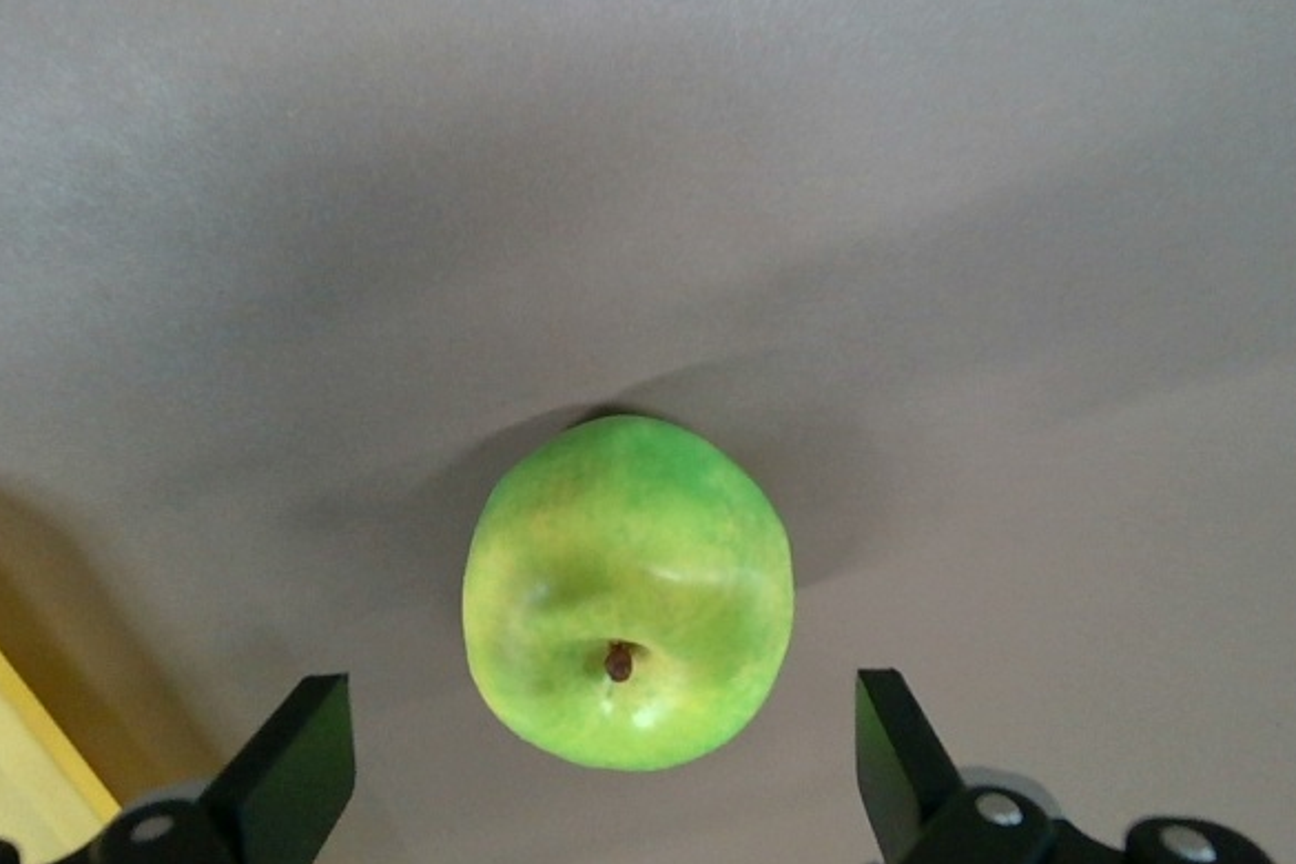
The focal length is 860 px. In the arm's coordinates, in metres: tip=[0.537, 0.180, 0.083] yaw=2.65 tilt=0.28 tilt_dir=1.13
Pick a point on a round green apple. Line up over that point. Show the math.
Round green apple: at (628, 577)
Where the gripper would land: (607, 624)
Offset right in the image ~ 0.004 m
Offset up in the image ~ 0.011 m
Image right, in the arm's axes = (cos(yaw), sin(yaw)) = (cos(2.65), sin(2.65)) = (-0.882, 0.472)
Image up, in the arm's axes = (-sin(yaw), cos(yaw)) = (-0.472, -0.882)
Move = offset right * image right + offset up * image up = 0.004 * (-0.882, 0.472) + 0.011 * (-0.472, -0.882) = (-0.009, -0.008) m
Goal = tip + move = (0.537, 0.180) + (-0.009, -0.008) = (0.528, 0.172) m
Length of the move = sqrt((-0.009)**2 + (-0.008)**2) = 0.012 m
Lined up to begin with (within 0.02 m)? 0.012 < 0.02, so yes
